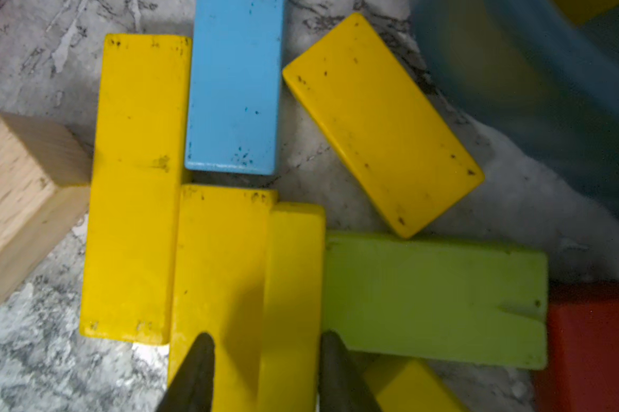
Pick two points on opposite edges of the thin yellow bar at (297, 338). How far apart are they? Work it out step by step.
Actual size: about 1.5 cm
Opposite edges: (261, 337), (319, 340)
Size in pixels = sqrt((319 - 261)^2 + (340 - 337)^2) = 58 px
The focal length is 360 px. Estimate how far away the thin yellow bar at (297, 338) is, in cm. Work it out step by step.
Depth = focal length * actual size / size in pixels = 360 * 1.5 / 58 = 9.3 cm
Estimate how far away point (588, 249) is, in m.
0.110
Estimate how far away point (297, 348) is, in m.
0.091
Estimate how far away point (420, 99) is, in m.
0.105
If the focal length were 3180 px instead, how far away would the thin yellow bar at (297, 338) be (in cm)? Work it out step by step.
Depth = focal length * actual size / size in pixels = 3180 * 1.5 / 58 = 82.2 cm
